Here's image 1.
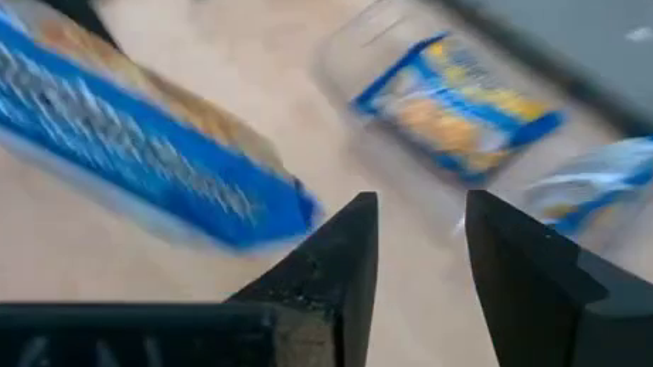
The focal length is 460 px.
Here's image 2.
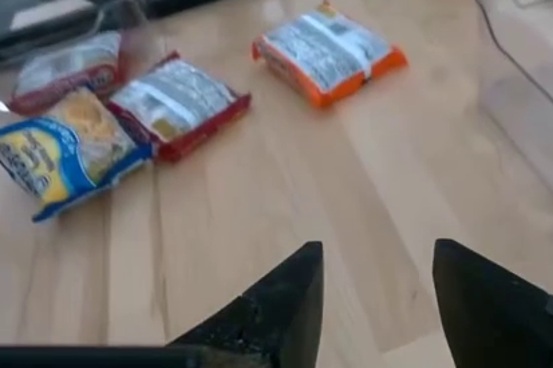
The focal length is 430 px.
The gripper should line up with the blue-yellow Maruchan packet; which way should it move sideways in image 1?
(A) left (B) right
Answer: B
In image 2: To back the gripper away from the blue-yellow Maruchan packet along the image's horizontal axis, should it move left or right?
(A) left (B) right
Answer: B
